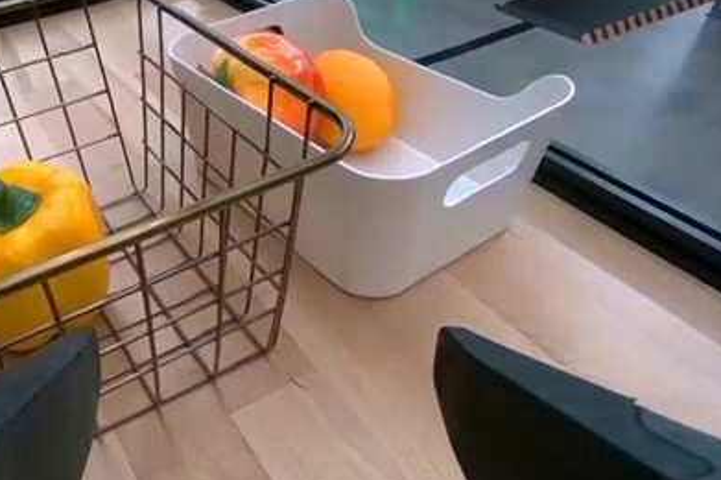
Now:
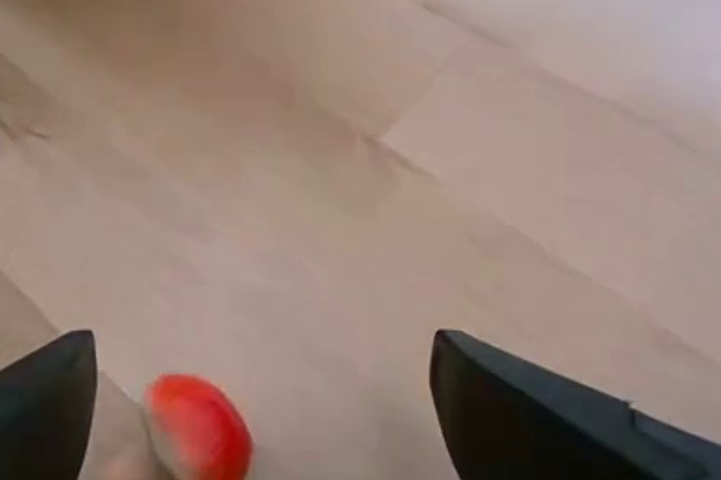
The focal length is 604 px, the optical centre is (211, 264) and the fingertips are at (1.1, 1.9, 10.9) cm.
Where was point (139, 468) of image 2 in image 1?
out of view
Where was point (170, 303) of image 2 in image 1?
out of view
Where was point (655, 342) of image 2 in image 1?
out of view
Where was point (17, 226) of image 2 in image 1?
[276, 439]
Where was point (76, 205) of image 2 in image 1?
[317, 438]
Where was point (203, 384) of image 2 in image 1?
out of view
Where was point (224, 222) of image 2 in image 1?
[417, 479]
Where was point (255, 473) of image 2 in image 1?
out of view
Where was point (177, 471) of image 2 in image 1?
out of view
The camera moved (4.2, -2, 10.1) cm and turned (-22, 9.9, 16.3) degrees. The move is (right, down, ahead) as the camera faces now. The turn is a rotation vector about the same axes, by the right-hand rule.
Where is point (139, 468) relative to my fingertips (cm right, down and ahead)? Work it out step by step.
In image 1: out of view, so can't triangulate
Depth by eye ~ 13.1 cm
Right of the camera = (x - centre x) * depth / focal length = (139 - 211) * 13.1 / 604 = -1.6 cm
Down from the camera = (y - centre y) * depth / focal length = (468 - 264) * 13.1 / 604 = 4.4 cm
Offset = (right, down, depth) - fingertips = (-1.6, 4.4, 13.1) - (1.1, 1.9, 10.9) = (-2.7, 2.5, 2.2) cm
If I closed now, would that point be between the fingertips? no
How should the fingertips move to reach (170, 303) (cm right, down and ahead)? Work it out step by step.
In image 1: out of view, so can't triangulate
Depth by eye ~ 15.3 cm
Right of the camera = (x - centre x) * depth / focal length = (170 - 211) * 15.3 / 604 = -1.0 cm
Down from the camera = (y - centre y) * depth / focal length = (303 - 264) * 15.3 / 604 = 1.0 cm
Offset = (right, down, depth) - fingertips = (-1.0, 1.0, 15.3) - (1.1, 1.9, 10.9) = (-2.1, -0.9, 4.4) cm
If I closed now, would that point be between the fingertips? no
